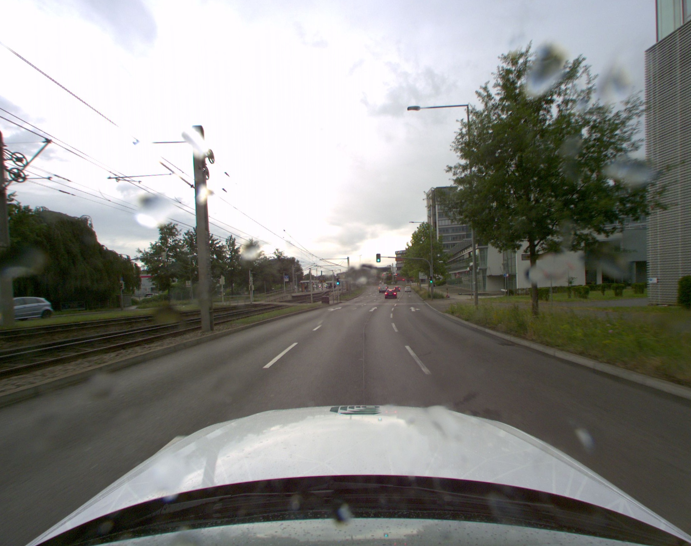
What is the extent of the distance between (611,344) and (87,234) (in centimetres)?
4133

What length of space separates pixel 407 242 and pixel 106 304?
4040 cm

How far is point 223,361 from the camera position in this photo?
6.71m

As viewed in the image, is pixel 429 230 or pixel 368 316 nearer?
pixel 368 316

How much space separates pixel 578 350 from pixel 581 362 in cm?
64

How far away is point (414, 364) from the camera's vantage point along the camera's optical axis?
6339mm

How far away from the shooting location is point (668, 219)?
586 inches

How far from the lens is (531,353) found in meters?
7.21

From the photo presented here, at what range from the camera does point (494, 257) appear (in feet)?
170

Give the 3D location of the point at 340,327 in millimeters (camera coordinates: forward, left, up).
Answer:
(13081, 176, -2339)

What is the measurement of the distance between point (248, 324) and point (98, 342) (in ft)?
17.2

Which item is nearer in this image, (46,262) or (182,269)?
(46,262)

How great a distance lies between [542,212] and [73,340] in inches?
610

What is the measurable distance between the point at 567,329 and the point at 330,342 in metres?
6.34

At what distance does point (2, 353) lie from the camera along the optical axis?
787 centimetres

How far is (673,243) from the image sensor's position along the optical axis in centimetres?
1465

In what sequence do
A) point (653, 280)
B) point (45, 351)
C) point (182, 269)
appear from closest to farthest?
point (45, 351) → point (653, 280) → point (182, 269)

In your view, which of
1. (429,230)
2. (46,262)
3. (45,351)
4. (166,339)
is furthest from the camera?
(429,230)

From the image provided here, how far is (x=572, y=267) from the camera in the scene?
4450 cm

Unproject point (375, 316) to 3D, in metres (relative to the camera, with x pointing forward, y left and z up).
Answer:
(18.02, -1.84, -2.61)

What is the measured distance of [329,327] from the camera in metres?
13.1

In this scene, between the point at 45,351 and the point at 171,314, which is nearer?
the point at 45,351

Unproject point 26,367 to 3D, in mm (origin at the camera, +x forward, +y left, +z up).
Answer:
(6403, 6692, -1969)
